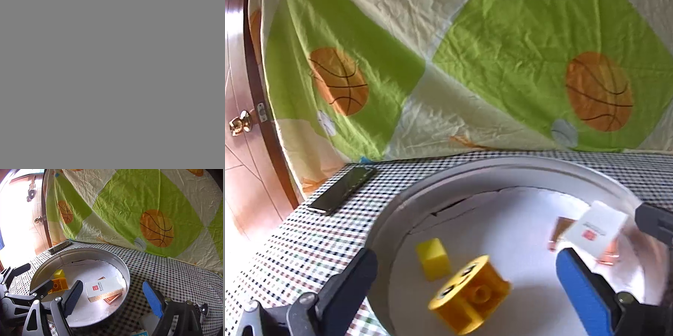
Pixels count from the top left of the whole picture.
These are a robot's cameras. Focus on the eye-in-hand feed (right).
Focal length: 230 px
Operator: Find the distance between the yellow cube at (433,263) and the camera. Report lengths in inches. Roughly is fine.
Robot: 8 inches from the camera.
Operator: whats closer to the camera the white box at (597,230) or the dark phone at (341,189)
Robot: The white box is closest.
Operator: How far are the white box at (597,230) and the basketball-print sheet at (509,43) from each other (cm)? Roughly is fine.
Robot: 32 centimetres
